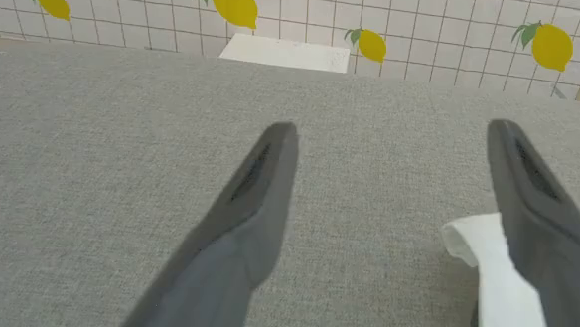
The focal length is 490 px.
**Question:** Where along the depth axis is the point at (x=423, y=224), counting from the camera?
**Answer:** About 261 mm.

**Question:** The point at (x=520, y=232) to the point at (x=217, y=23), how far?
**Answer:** I get 897 mm.

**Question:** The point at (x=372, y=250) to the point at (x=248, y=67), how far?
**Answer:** About 217 mm.

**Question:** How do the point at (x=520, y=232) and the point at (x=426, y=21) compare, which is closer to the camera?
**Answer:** It looks like the point at (x=520, y=232) is nearer.

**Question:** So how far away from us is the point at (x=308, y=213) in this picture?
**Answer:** Its depth is about 268 mm.

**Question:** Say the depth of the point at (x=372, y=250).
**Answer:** Close to 248 mm.

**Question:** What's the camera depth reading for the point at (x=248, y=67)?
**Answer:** Around 409 mm.

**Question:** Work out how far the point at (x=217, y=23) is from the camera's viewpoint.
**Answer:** Approximately 921 mm.

